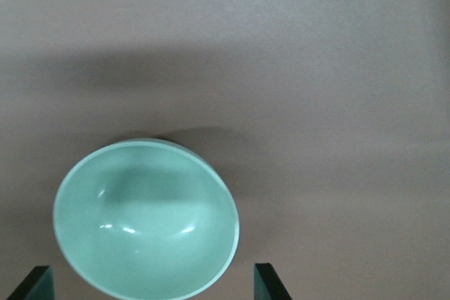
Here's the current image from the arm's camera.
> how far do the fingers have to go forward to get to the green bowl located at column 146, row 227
~0.131 metres
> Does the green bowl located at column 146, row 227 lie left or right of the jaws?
left
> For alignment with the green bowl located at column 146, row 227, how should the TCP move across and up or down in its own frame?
left: 0.015 metres, down: 0.028 metres
